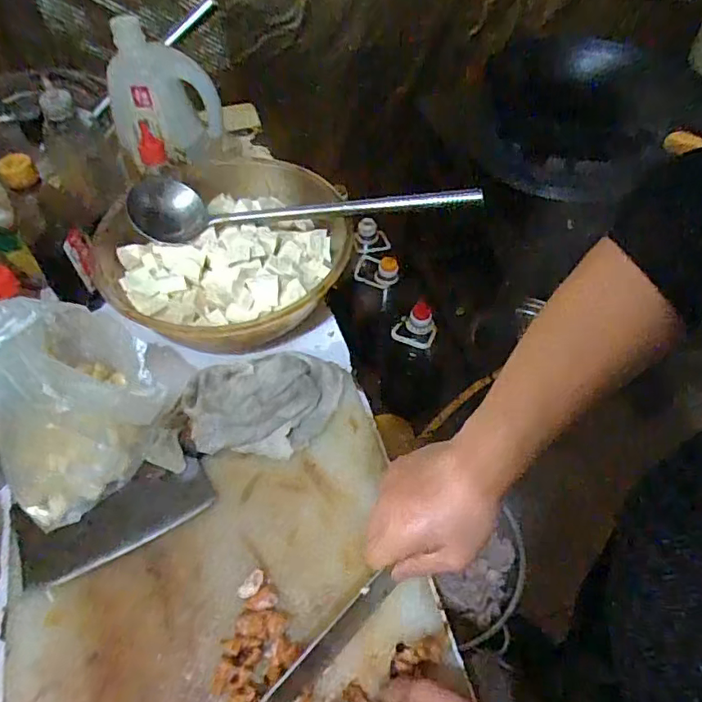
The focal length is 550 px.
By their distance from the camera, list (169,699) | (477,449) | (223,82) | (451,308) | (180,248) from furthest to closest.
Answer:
(451,308) → (223,82) → (180,248) → (169,699) → (477,449)

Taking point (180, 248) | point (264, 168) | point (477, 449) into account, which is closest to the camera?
point (477, 449)

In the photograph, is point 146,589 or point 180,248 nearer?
point 146,589

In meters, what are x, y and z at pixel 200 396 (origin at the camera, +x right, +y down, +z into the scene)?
(-0.150, 0.045, 0.551)

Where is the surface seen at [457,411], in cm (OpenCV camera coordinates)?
(23.9, 13.6, 123.9)

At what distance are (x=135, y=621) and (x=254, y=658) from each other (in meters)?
0.114

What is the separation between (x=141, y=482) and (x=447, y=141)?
0.830 m

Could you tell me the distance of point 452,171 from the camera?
1.136 metres

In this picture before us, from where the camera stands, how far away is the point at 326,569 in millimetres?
511

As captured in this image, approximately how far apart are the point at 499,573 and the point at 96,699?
25.12 inches

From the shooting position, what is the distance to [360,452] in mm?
575

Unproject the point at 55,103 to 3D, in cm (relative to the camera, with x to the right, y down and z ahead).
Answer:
(-31.2, -26.1, 58.6)

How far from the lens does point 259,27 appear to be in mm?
1353

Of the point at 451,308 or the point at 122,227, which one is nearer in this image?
the point at 122,227

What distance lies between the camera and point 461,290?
1557 millimetres

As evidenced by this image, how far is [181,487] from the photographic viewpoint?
540 mm

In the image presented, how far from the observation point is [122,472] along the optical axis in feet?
1.741

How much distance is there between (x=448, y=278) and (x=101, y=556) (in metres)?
1.208

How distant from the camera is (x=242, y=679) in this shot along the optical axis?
45.0 centimetres

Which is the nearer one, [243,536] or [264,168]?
[243,536]

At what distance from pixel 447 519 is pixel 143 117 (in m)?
0.648

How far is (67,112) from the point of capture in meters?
0.598

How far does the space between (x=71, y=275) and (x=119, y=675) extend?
44.6cm
